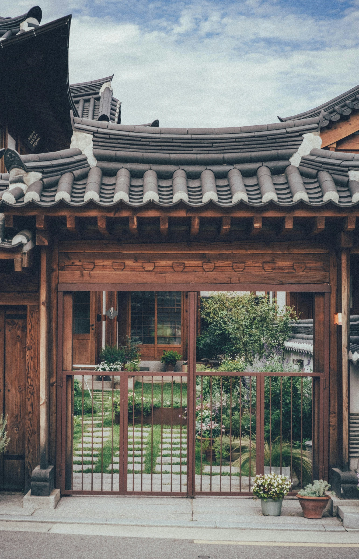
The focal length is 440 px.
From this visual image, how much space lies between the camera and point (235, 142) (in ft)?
19.6

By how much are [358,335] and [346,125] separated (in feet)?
17.5

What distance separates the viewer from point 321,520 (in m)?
5.16

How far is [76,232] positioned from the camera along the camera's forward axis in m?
5.62

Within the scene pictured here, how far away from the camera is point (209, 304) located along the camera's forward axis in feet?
43.8

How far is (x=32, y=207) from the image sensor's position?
16.3 feet

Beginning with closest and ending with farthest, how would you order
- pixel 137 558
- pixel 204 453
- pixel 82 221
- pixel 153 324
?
1. pixel 137 558
2. pixel 82 221
3. pixel 204 453
4. pixel 153 324

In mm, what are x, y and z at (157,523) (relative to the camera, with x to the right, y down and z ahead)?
(-254, 2817, 5047)

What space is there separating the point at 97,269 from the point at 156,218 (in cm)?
109

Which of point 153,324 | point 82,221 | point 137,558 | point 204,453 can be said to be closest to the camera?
point 137,558

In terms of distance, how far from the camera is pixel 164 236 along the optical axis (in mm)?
5668

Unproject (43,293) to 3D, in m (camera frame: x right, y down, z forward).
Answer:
(-1.74, 0.18, 5.55)

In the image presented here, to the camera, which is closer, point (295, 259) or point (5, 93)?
point (295, 259)

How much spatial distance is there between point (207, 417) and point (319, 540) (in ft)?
12.4

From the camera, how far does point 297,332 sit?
42.1 ft

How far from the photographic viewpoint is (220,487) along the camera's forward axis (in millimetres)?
5520

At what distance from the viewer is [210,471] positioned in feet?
18.5

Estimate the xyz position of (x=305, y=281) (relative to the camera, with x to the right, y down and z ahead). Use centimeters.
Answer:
(165, 2, 569)

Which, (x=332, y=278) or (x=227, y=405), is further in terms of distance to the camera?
(x=227, y=405)

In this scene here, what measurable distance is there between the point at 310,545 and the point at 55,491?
3086 mm

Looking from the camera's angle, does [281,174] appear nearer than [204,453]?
Yes

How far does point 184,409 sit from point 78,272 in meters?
5.71

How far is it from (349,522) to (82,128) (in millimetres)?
5922
